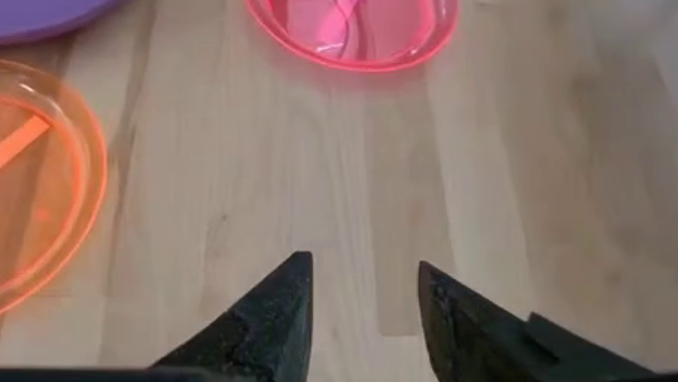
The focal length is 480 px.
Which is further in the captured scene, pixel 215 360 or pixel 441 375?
pixel 441 375

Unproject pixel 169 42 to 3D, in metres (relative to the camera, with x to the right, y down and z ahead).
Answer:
(-0.111, -0.096, 0.308)

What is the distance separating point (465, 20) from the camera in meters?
0.364

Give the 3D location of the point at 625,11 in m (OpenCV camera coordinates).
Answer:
(0.231, -0.145, 0.399)

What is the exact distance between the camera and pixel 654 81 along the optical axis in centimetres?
37.1

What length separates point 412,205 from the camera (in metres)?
0.290

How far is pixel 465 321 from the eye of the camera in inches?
3.11

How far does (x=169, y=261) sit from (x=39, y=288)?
63 millimetres

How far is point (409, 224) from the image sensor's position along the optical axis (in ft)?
0.932

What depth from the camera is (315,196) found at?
0.281 meters

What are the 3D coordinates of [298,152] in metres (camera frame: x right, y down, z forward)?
(-0.024, -0.023, 0.291)

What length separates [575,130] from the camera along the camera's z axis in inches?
13.26

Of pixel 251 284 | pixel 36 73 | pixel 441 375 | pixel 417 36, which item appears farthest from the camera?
pixel 417 36

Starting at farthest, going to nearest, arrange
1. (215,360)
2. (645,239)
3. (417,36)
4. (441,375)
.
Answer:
1. (417,36)
2. (645,239)
3. (441,375)
4. (215,360)

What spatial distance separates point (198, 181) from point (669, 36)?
38.3 centimetres

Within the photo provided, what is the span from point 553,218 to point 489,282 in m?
0.064

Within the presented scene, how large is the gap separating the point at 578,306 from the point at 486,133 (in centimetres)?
11.8

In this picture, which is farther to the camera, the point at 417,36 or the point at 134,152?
the point at 417,36

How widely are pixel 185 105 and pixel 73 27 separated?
0.081 metres

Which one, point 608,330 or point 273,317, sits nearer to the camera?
point 273,317

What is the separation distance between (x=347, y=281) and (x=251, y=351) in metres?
0.203

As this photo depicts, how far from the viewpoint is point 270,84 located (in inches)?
12.12

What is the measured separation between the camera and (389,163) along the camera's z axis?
30.0 centimetres
